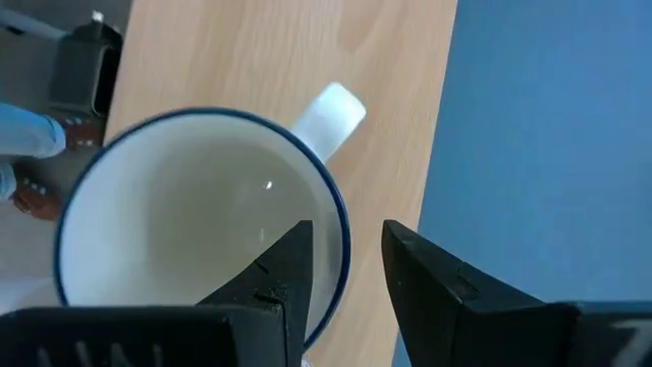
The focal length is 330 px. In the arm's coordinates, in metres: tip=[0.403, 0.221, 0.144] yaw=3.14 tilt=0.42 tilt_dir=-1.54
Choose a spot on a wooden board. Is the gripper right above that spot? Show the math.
Wooden board: at (248, 55)
Going straight down, the gripper lands at: (344, 222)
Error right in the image ≈ -0.059 m
Error up in the image ≈ 0.103 m
Image right, in the arm's axes = (cos(yaw), sin(yaw)) = (cos(3.14), sin(3.14)) = (-1.000, 0.002)
Image up, in the arm's axes = (-sin(yaw), cos(yaw)) = (-0.002, -1.000)
Move = error right × image right + error up × image up = -0.059 × (-1.000, 0.002) + 0.103 × (-0.002, -1.000) = (0.059, -0.103) m
New position = tip + move = (0.403, 0.221) + (0.059, -0.103) = (0.462, 0.118) m
Distance to move = √(0.059² + (-0.103)²) = 0.119 m
Lined up (within 0.02 m)? 0.119 ≥ 0.02, so no
